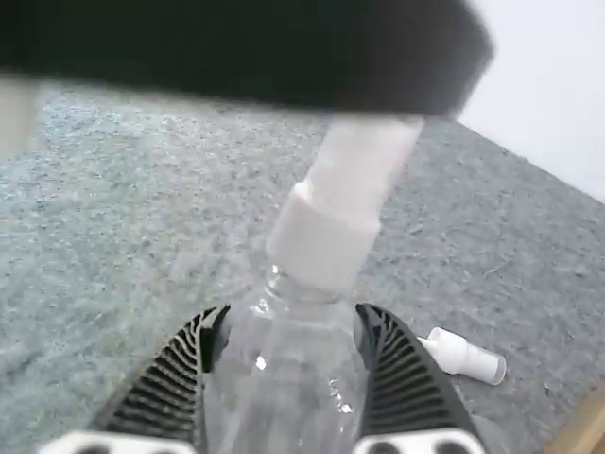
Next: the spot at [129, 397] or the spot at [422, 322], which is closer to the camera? spot at [129, 397]
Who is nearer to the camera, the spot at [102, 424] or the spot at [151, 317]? spot at [102, 424]
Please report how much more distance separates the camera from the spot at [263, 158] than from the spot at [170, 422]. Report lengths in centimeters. 26.6
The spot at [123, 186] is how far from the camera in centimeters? 30.1
